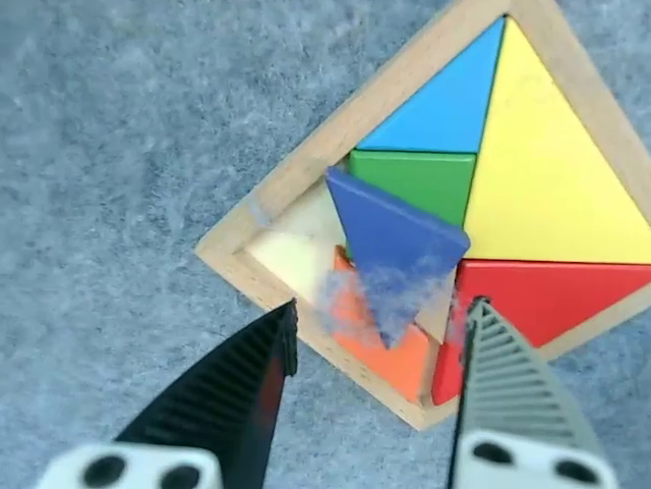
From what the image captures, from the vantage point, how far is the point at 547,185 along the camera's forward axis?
13.1 cm

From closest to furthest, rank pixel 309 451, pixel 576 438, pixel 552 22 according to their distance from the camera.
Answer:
pixel 576 438 → pixel 552 22 → pixel 309 451

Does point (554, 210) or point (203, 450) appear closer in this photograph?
point (203, 450)

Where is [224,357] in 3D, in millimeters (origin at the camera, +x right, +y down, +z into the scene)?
(-23, 25, 103)

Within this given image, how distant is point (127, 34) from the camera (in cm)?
12.3

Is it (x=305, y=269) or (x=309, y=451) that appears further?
(x=309, y=451)

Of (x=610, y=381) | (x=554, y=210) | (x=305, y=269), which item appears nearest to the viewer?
(x=554, y=210)

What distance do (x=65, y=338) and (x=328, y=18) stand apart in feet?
0.489

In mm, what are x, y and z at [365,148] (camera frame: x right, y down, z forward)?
(11, -26, 127)

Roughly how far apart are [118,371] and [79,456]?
0.120 meters

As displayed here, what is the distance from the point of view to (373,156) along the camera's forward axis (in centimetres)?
12.7

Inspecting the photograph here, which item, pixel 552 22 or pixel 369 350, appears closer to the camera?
pixel 552 22

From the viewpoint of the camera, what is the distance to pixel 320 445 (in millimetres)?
205

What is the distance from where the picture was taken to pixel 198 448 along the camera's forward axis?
0.261ft

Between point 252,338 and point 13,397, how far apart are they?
149 millimetres

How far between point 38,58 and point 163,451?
0.112 metres

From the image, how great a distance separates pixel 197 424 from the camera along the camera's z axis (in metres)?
0.085

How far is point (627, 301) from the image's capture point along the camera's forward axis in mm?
151

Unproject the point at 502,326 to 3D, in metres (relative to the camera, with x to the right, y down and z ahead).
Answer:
(0.042, 0.019, 0.109)

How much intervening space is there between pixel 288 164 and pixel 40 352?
13.1 centimetres

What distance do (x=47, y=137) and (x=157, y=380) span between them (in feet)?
0.332

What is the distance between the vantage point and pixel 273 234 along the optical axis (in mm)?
149

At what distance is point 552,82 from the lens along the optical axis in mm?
117
